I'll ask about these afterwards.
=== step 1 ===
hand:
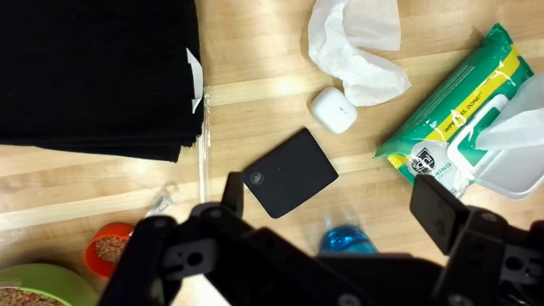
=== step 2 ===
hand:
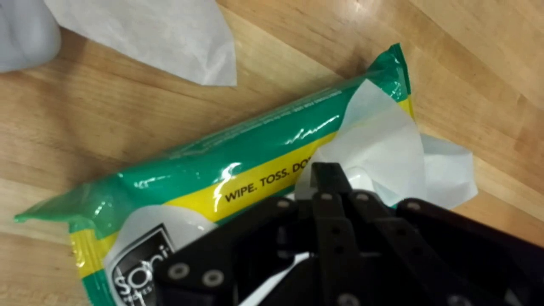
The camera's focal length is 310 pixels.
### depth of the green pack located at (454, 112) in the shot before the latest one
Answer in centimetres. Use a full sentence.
The distance from the camera to the green pack located at (454, 112) in the shot before the latest one comes out to 41.3 centimetres.

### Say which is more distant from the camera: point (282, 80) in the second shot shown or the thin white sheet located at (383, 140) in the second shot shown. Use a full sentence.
Of the two, point (282, 80) in the second shot shown and the thin white sheet located at (383, 140) in the second shot shown, the farther is point (282, 80) in the second shot shown.

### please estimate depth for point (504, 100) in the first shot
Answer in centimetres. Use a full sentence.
Point (504, 100) in the first shot lies at roughly 41.4 centimetres from the camera.

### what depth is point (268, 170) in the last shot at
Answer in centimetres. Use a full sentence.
From the look of it, point (268, 170) in the last shot is 16.7 centimetres from the camera.

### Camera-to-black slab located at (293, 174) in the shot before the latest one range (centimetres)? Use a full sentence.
In camera coordinates, the black slab located at (293, 174) in the shot before the latest one has a depth of 45.2 centimetres.

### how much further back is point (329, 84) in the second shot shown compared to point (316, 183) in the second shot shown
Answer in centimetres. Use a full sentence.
Seen from the camera, point (329, 84) in the second shot shown lies further off than point (316, 183) in the second shot shown by about 7.9 centimetres.

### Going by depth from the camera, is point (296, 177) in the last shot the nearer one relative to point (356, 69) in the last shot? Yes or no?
yes

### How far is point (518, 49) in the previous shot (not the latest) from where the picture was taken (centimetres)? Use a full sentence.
Relative to the camera, point (518, 49) in the previous shot (not the latest) sits at a depth of 45.1 centimetres.

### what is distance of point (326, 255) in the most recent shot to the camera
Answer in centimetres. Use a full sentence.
Relative to the camera, point (326, 255) in the most recent shot sits at a depth of 8.6 centimetres.

